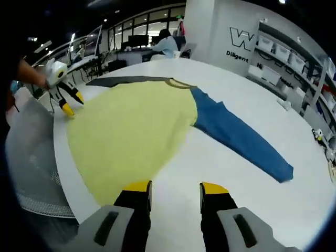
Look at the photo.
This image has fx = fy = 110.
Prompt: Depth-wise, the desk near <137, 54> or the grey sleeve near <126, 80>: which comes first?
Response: grey sleeve

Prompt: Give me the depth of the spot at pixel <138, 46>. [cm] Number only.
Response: 217.1

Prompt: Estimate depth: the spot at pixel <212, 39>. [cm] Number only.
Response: 177.3

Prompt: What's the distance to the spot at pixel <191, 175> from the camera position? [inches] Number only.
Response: 6.6

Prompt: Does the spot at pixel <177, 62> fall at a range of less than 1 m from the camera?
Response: Yes

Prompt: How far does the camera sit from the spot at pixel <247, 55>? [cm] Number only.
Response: 156.2

